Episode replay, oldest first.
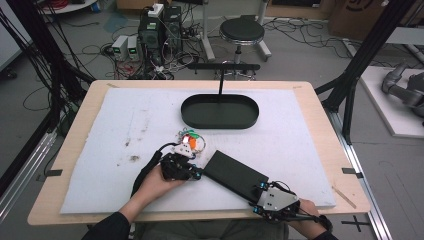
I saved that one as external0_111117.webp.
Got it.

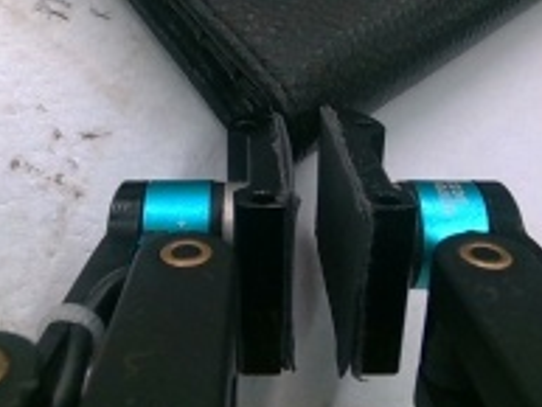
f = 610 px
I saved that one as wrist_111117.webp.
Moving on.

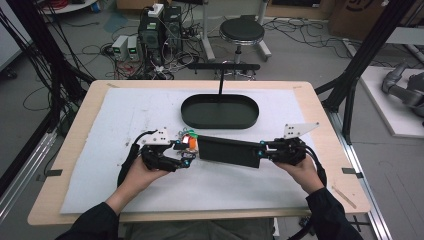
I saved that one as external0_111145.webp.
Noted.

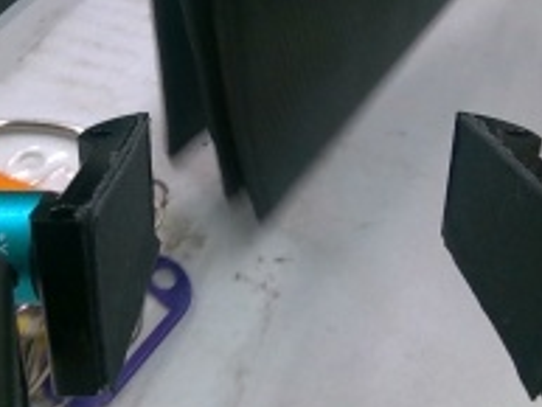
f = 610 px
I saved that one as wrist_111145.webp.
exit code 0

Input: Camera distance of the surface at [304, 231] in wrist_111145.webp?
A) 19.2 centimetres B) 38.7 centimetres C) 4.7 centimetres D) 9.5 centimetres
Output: A
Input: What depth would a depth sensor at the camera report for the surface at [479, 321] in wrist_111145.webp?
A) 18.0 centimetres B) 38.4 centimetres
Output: A
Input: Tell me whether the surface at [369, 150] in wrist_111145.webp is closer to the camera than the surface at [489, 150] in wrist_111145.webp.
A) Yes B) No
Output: B
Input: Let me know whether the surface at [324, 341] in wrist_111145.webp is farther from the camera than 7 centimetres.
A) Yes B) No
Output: A
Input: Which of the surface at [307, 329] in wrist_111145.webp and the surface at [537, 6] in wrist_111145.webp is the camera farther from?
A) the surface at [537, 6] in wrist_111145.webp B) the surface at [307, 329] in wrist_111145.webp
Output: A
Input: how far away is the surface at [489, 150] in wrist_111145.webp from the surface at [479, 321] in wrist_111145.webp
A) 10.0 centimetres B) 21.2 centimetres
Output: A
